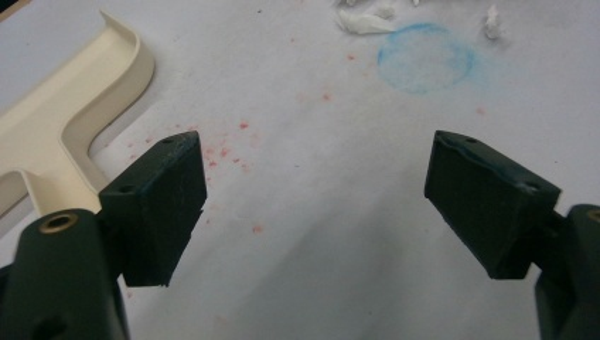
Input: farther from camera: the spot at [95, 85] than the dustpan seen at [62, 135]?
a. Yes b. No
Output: a
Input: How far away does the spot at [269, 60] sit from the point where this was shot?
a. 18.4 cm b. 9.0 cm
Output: a
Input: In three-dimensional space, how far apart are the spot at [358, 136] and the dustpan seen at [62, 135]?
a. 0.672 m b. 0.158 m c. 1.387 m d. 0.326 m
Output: b
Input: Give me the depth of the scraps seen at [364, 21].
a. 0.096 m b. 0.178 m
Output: b
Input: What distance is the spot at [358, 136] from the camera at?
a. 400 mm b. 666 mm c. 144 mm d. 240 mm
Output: c
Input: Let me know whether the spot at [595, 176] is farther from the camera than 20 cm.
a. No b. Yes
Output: a
